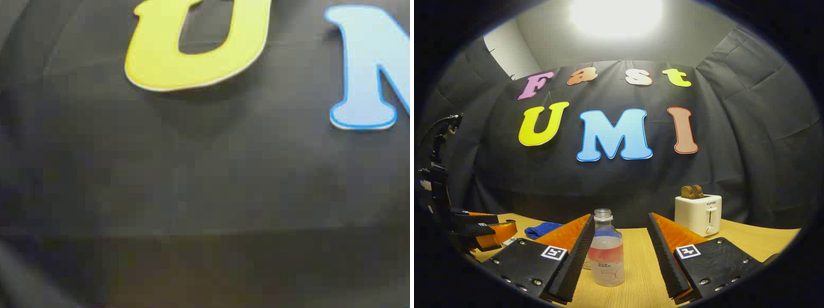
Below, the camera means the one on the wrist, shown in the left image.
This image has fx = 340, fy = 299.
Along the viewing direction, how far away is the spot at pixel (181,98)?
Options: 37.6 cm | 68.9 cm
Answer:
68.9 cm
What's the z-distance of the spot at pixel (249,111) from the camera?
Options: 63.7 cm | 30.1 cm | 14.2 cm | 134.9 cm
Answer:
63.7 cm
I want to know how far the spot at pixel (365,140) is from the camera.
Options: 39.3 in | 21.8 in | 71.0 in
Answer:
21.8 in
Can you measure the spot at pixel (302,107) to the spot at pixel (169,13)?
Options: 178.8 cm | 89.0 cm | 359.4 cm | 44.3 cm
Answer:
44.3 cm
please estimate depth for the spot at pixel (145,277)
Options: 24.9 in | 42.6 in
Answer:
24.9 in
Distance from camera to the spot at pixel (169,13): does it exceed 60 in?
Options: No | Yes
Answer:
No
